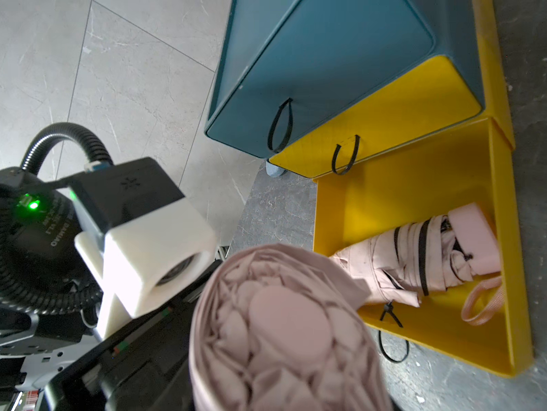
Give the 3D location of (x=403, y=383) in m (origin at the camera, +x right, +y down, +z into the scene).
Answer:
(0.044, 0.056, 0.076)

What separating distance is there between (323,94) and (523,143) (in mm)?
188

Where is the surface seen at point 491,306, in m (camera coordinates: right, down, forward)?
(0.168, 0.072, 0.172)

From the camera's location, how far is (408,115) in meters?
0.17

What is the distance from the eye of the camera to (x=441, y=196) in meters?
0.24

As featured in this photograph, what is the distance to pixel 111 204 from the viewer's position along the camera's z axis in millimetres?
82

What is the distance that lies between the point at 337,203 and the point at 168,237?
280 millimetres

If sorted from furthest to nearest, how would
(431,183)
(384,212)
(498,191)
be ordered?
1. (384,212)
2. (431,183)
3. (498,191)

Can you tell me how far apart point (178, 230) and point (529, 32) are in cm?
34.1

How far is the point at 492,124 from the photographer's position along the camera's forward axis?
169 mm

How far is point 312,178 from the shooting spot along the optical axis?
1.000ft

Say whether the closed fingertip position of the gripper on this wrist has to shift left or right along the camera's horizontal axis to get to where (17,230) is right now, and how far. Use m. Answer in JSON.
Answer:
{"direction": "left", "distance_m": 0.141}

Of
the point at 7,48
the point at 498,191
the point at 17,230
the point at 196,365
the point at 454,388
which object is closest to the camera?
the point at 196,365

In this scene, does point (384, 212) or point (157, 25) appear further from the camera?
point (157, 25)

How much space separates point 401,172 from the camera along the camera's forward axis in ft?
0.92

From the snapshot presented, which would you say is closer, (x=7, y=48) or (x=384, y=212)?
(x=384, y=212)

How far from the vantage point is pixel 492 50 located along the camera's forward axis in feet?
0.64

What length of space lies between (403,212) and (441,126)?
111mm

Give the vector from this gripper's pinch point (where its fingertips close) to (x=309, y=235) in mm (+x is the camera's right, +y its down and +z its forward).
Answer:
(56, -2, 307)

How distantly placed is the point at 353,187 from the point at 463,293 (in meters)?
0.17

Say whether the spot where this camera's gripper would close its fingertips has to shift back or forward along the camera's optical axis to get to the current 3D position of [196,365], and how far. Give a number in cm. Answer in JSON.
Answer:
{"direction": "back", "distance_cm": 3.4}

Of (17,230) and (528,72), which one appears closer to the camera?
(17,230)

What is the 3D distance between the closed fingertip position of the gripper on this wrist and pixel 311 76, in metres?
0.14

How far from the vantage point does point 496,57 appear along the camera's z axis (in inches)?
8.10

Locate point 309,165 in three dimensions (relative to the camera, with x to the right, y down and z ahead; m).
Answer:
(0.043, -0.044, 0.273)

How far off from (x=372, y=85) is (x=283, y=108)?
66 millimetres

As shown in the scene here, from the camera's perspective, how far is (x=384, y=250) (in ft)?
0.77
